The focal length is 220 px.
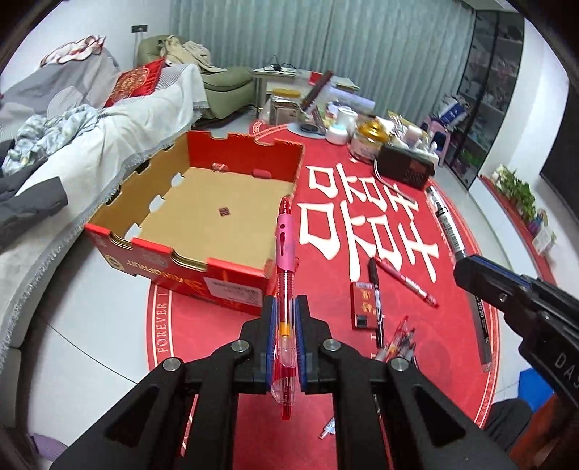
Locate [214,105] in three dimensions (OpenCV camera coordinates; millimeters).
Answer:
(-532, -1087, 1405)

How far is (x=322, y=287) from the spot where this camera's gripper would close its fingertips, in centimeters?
17.0

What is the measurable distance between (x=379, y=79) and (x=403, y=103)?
0.405m

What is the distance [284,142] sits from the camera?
0.375 meters

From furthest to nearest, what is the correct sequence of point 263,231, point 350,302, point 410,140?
point 410,140 → point 263,231 → point 350,302

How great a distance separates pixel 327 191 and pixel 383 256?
0.179 meters

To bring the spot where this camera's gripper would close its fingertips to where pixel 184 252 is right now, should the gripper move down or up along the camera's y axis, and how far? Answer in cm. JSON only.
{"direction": "up", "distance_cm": 2.7}

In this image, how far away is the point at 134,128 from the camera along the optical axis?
2.466ft

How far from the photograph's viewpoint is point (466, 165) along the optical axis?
5.041 ft

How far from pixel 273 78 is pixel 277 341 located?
1.662m

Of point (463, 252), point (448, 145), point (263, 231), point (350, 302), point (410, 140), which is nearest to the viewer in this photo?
point (463, 252)

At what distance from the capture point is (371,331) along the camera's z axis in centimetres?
25.5

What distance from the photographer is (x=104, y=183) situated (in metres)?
0.668

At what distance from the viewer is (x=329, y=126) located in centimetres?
62.6

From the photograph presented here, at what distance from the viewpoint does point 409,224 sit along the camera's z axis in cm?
41.0

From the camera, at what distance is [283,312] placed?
0.116m

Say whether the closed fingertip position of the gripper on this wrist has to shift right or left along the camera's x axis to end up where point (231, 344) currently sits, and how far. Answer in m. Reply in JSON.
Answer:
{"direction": "left", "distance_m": 0.020}

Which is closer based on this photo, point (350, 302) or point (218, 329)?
point (218, 329)

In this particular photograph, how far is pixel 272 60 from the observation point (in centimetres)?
173.2

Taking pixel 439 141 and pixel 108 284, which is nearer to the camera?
pixel 108 284

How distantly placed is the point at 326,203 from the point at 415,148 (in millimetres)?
333

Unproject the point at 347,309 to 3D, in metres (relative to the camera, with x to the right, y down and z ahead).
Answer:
(0.083, 0.082, 0.274)

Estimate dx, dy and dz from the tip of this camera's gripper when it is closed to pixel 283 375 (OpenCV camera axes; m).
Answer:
(0.000, 0.032, -0.029)

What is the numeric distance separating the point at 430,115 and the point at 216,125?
7.584 feet

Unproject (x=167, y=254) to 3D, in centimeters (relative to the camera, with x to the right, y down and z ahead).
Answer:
(-11.1, 0.7, 19.0)

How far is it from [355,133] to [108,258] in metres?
0.632

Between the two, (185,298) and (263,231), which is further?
(263,231)
